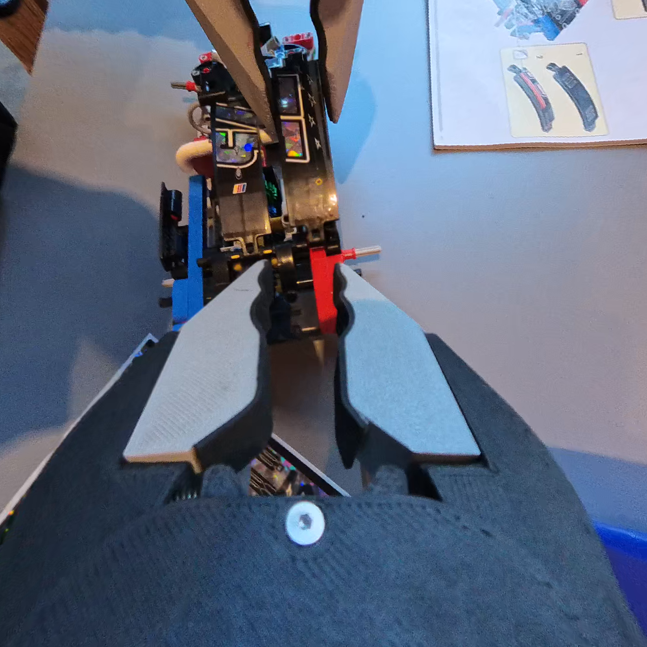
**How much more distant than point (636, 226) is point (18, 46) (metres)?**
0.55 m

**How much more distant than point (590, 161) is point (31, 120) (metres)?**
0.05 m

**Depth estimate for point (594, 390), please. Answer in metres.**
0.18 m

